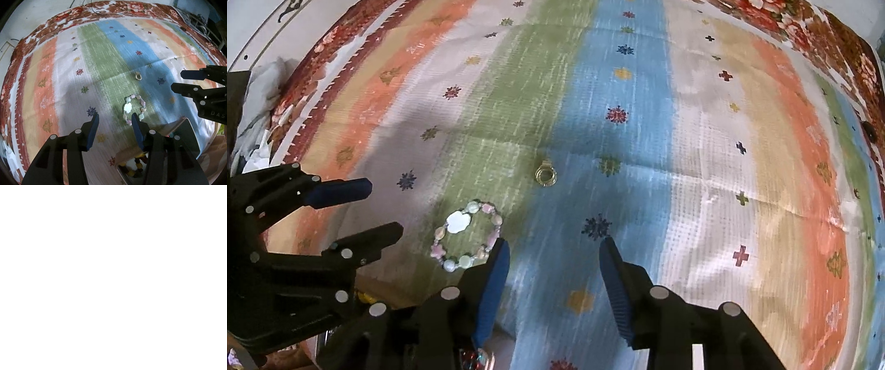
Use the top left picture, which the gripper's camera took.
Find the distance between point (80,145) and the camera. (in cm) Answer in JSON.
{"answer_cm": 6.4}

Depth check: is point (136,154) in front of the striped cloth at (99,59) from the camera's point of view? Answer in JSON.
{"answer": true}

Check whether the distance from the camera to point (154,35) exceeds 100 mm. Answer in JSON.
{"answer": true}

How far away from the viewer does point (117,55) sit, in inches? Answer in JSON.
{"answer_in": 9.8}

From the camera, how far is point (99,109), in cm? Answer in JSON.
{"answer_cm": 18.5}

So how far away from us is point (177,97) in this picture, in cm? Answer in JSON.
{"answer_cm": 19.2}

